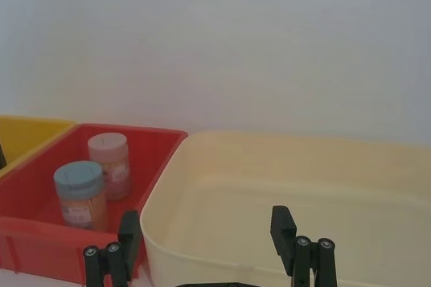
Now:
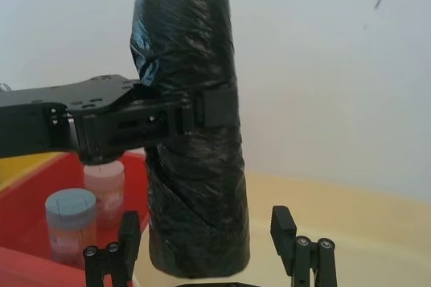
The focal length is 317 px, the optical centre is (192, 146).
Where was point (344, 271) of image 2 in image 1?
[350, 220]
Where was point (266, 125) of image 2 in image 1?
[264, 88]
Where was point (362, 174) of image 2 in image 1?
[362, 127]
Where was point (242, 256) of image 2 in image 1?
moved
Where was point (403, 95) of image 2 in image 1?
[399, 43]
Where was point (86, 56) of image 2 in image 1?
[79, 35]
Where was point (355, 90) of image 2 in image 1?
[350, 43]
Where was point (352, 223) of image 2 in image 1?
[356, 176]
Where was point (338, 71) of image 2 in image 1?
[332, 24]
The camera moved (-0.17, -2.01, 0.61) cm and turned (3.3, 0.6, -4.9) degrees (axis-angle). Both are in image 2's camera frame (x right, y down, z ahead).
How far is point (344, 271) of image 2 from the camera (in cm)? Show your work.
In image 1: (350, 220)
Lens distortion: small
With the camera's turn undone = (350, 220) rotated by (-3.3, -0.6, 4.9) degrees = (341, 252)
Shift in y = 252 - 271 = -19 px
Pixels from centre = 252 - 146 = 106 px
Depth = (focal length · move down - pixels from centre · move ahead) / shift = (317 · (-2.01) - 106 · 0.61) / (-19) = (-637.17 - 64.66) / (-19) = -701.83 / (-19) = 36.9 cm
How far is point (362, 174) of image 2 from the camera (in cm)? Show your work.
In image 1: (362, 127)
Lens distortion: small
With the camera's turn undone = (362, 127) rotated by (-3.3, -0.6, 4.9) degrees = (358, 160)
Shift in y = 160 - 174 = -14 px
Pixels from centre = 160 - 146 = 14 px
Depth = (focal length · move down - pixels from centre · move ahead) / shift = (317 · (-2.01) - 14 · 0.61) / (-14) = (-637.17 - 8.54) / (-14) = -645.71 / (-14) = 46.1 cm
